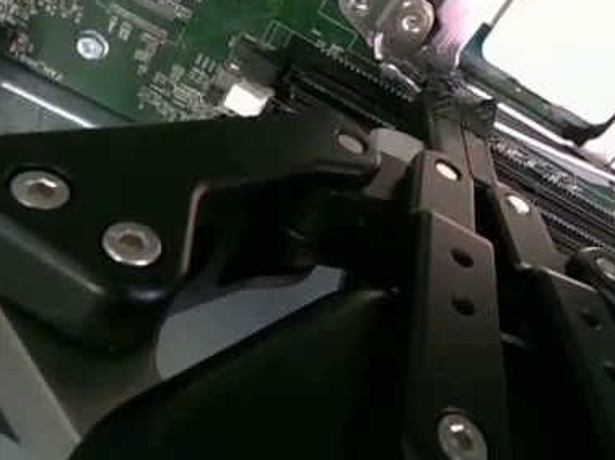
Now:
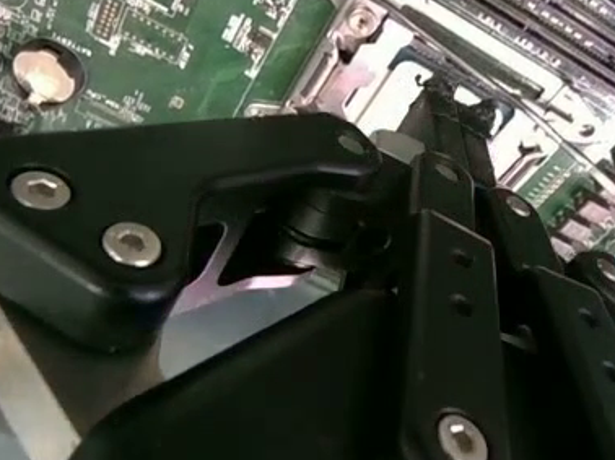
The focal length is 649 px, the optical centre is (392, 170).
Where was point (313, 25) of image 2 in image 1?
out of view
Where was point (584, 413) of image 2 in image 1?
on the gripper
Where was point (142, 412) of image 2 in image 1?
on the gripper
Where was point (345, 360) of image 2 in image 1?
on the gripper
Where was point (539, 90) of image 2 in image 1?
out of view
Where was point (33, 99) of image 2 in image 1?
out of view
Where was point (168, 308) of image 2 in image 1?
on the gripper
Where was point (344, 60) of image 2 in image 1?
out of view
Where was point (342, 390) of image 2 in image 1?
on the gripper
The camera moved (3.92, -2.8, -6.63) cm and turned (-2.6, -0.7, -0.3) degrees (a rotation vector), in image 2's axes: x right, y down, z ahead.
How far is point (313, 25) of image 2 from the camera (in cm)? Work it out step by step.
Match in image 1: out of view, so can't triangulate
Estimated depth ≈ 19.7 cm
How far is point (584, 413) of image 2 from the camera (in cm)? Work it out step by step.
Match in image 1: it moves with the camera, so can't triangulate
Estimated depth ≈ 7.5 cm
